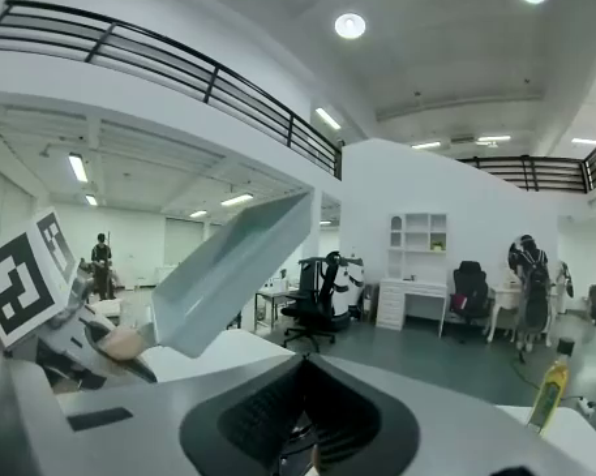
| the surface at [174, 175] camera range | 352.1 cm. |
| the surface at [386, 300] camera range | 274.9 cm. |
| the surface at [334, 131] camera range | 645.3 cm. |
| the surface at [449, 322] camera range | 255.2 cm. |
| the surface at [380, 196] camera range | 348.6 cm. |
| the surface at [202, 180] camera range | 374.0 cm. |
